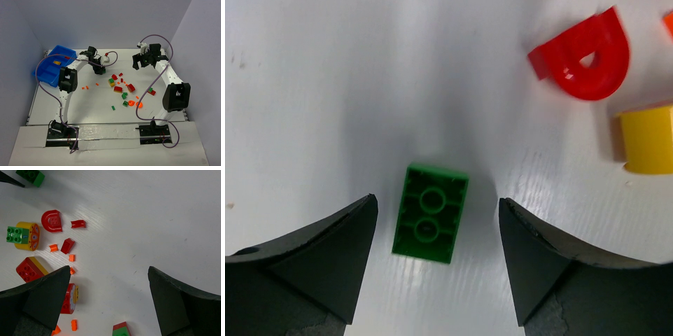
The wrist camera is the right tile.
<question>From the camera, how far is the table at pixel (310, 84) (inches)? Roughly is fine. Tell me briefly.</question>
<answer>Roughly 6 inches from the viewpoint.</answer>
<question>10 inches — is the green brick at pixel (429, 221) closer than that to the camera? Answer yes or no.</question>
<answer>Yes</answer>
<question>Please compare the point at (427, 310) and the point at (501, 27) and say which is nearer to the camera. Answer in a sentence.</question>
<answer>Pretty sure it's the point at (501, 27).</answer>
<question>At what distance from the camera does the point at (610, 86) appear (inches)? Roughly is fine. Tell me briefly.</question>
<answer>Maybe 6 inches.</answer>
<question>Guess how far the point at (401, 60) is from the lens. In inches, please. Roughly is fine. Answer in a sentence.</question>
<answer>Its depth is about 6 inches.</answer>
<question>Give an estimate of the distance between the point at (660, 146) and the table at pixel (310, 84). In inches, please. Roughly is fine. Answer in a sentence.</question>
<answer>They're about 7 inches apart.</answer>
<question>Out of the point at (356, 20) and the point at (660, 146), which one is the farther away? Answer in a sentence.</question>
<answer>My answer is the point at (356, 20).</answer>
